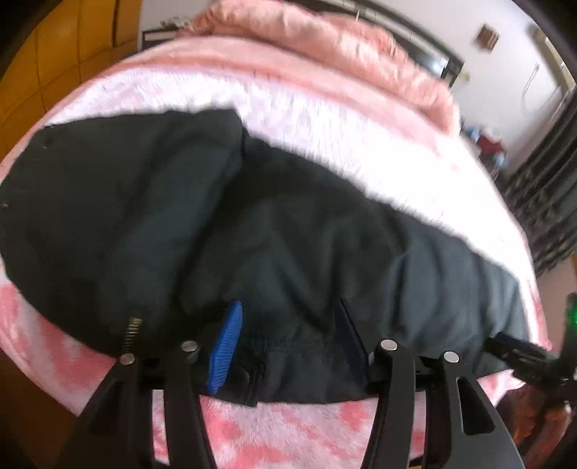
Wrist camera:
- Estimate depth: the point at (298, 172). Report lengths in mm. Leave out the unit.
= 188
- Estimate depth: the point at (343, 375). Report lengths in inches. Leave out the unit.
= 4.9
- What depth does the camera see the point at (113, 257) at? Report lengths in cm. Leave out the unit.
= 11.0
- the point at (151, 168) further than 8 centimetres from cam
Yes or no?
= Yes
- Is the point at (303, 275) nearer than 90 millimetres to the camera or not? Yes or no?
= No
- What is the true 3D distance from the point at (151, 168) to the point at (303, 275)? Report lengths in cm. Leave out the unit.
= 13.9
